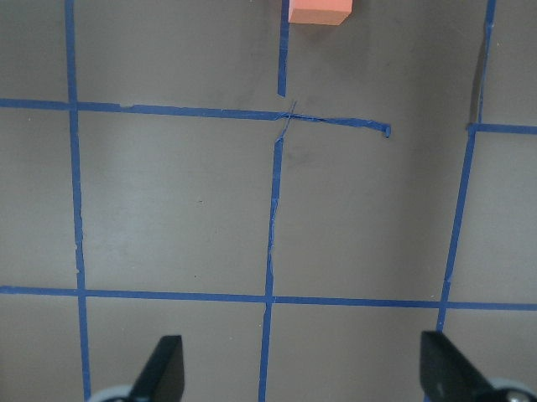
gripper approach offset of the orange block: 26.3 cm.
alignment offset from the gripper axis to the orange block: Right 5.1 cm / up 22.6 cm.
